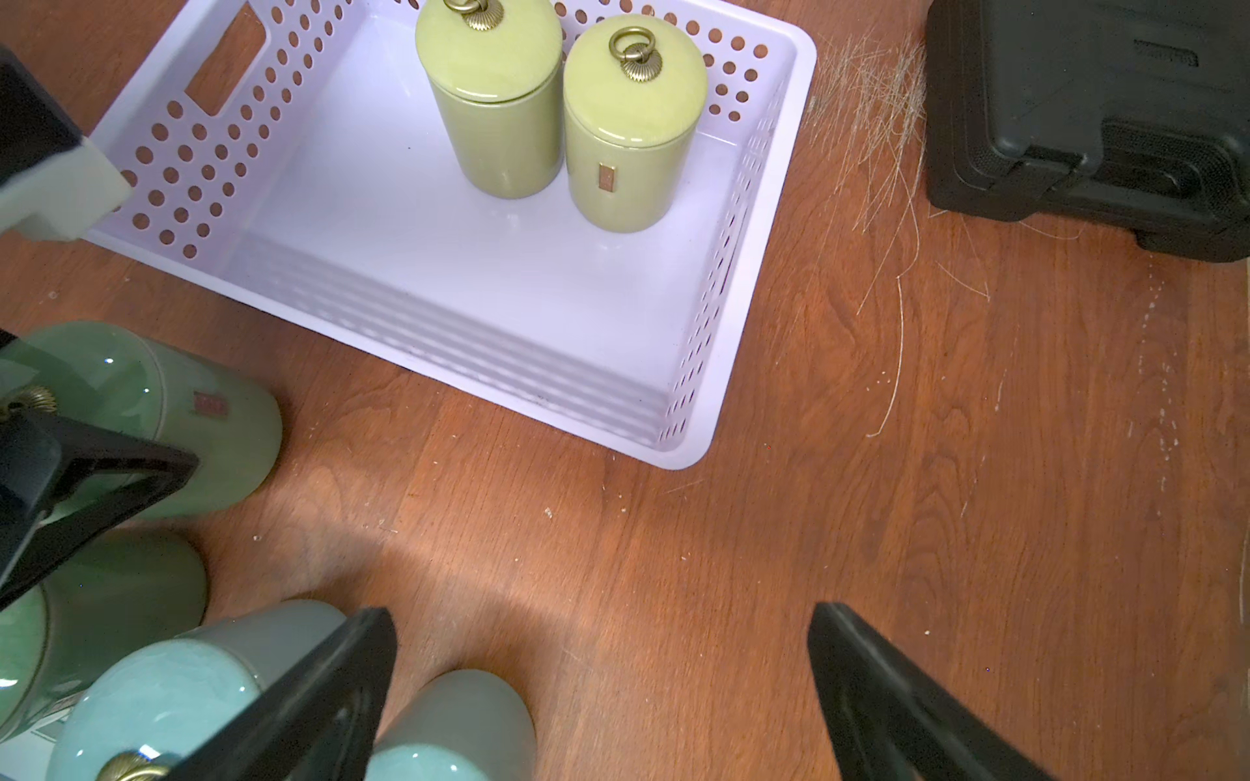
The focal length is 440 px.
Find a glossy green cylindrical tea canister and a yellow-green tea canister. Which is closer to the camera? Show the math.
Glossy green cylindrical tea canister: pixel (88, 372), depth ≈ 17.8 cm
Yellow-green tea canister: pixel (635, 71), depth ≈ 22.5 cm
Compare the depths: 17.8 < 22.5
Closer to the camera: glossy green cylindrical tea canister
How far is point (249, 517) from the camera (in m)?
0.257
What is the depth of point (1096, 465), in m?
0.287
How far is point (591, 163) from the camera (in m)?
0.250
